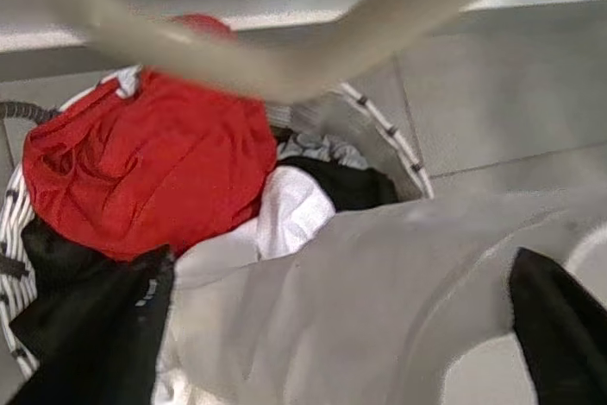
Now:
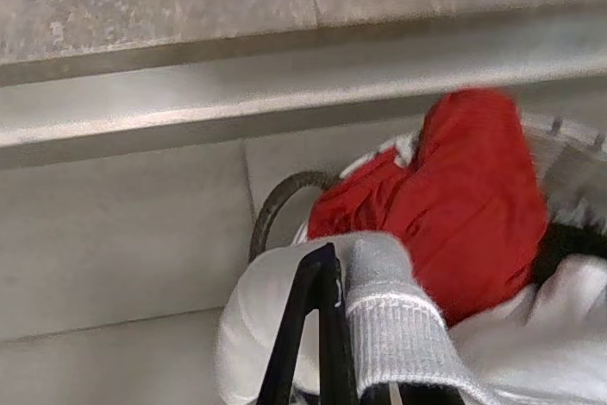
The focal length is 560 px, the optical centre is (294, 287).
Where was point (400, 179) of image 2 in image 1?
[119, 111]
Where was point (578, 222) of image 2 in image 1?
[324, 155]
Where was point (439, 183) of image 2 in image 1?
[157, 114]
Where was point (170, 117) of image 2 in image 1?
out of view
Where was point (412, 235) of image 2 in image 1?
[131, 169]
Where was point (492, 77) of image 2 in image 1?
[257, 21]
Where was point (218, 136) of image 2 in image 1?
out of view
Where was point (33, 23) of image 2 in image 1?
out of view
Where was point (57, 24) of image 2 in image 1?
out of view
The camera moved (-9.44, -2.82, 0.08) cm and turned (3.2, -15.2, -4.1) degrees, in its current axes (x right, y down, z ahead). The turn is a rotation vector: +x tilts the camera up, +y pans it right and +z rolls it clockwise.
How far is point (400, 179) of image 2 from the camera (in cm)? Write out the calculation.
Match in image 1: (119, 111)
Lens distortion: small
With the camera's turn undone = (119, 111) rotated by (-3.2, 15.2, 4.1) degrees = (285, 145)
Parallax in x = 285 - 400 = -115 px
Pixels from centre = 285 - 294 = -9 px
Depth = (focal length * move right - pixels from centre * move ahead) / parallax = (560 * (-9.44) - (-9) * 0.08) / (-115) = (-5286.4 - (-0.72)) / (-115) = -5285.68 / (-115) = 46.0 cm
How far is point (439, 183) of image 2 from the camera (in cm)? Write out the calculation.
Match in image 1: (157, 114)
Lens distortion: small
With the camera's turn undone = (157, 114) rotated by (-3.2, 15.2, 4.1) degrees = (320, 148)
Parallax in x = 320 - 439 = -119 px
Pixels from centre = 320 - 294 = 26 px
Depth = (focal length * move right - pixels from centre * move ahead) / parallax = (560 * (-9.44) - 26 * 0.08) / (-119) = (-5286.4 - 2.08) / (-119) = -5288.48 / (-119) = 44.4 cm
